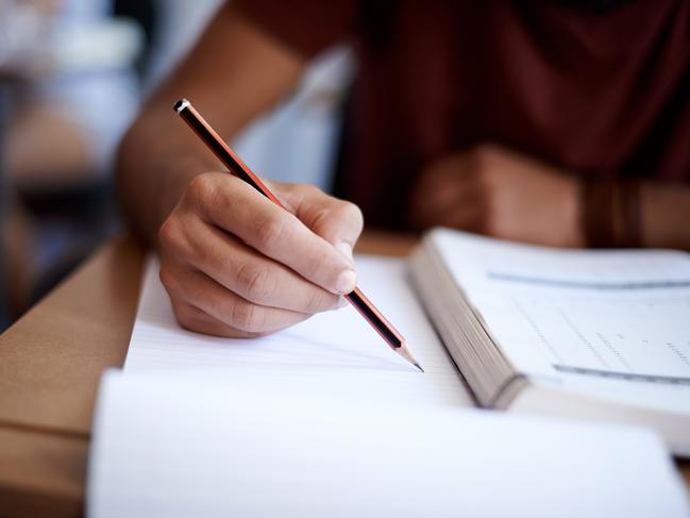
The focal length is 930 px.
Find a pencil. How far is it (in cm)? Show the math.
Pixel: (265, 190)
Edges: (178, 101), (422, 371)
Apparent size = √((422 − 178)² + (371 − 101)²) = 364 px
Actual size ≈ 16.9 cm
Distance from the camera = focal length × actual size / apparent size = 930 × 16.9 / 364 = 43.2 cm
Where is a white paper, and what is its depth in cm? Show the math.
Pixel: (310, 346)
Edges: (132, 336), (448, 355)
Apparent size = √((448 − 132)² + (355 − 336)²) = 317 px
Actual size ≈ 14.8 cm
Distance from the camera = focal length × actual size / apparent size = 930 × 14.8 / 317 = 43.4 cm
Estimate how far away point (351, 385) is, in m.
0.413
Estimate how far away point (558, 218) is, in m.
0.663
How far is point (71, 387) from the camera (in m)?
0.407
